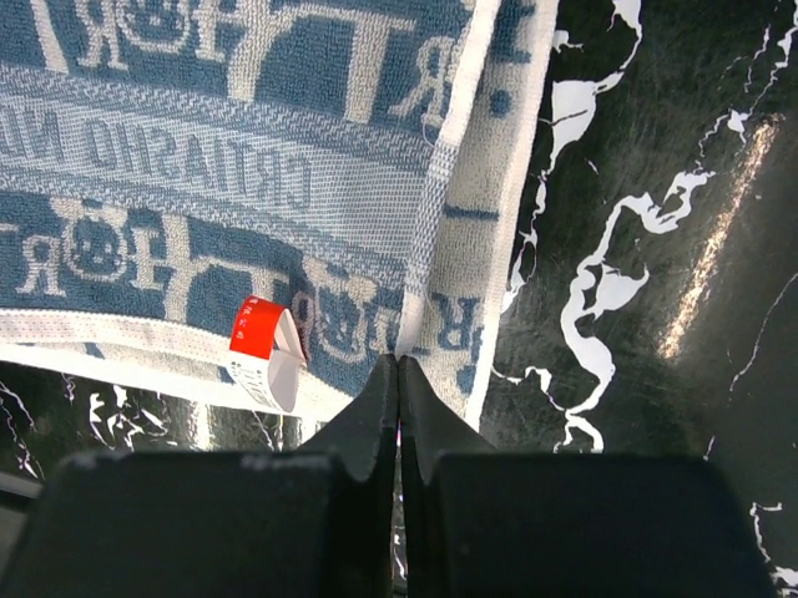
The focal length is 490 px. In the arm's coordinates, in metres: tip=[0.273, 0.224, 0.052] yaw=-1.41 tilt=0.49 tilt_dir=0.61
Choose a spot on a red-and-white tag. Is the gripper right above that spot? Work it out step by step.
Red-and-white tag: pixel (267, 358)
Where the gripper would land: (413, 332)
Offset right in the image ≈ -0.039 m
Offset up in the image ≈ 0.004 m
Image right, in the arm's axes = (cos(yaw), sin(yaw)) = (cos(-1.41), sin(-1.41)) = (0.160, -0.987)
Image up, in the arm's axes = (-sin(yaw), cos(yaw)) = (0.987, 0.160)
Move = offset right × image right + offset up × image up = -0.039 × (0.160, -0.987) + 0.004 × (0.987, 0.160) = (-0.002, 0.039) m
Target = tip + move = (0.273, 0.224) + (-0.002, 0.039) = (0.271, 0.263) m
Length of the move = √((-0.002)² + 0.039²) = 0.039 m
Lined up (within 0.02 m)? 0.039 ≥ 0.02, so no
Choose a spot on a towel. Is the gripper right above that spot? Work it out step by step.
Towel: pixel (317, 156)
Where the gripper would land: (413, 332)
Offset right in the image ≈ -0.029 m
Offset up in the image ≈ 0.059 m
Image right, in the arm's axes = (cos(yaw), sin(yaw)) = (cos(-1.41), sin(-1.41)) = (0.160, -0.987)
Image up, in the arm's axes = (-sin(yaw), cos(yaw)) = (0.987, 0.160)
Move = offset right × image right + offset up × image up = -0.029 × (0.160, -0.987) + 0.059 × (0.987, 0.160) = (0.054, 0.038) m
Target = tip + move = (0.273, 0.224) + (0.054, 0.038) = (0.327, 0.262) m
Length of the move = √(0.054² + 0.038²) = 0.066 m
Lined up (within 0.02 m)? 0.066 ≥ 0.02, so no
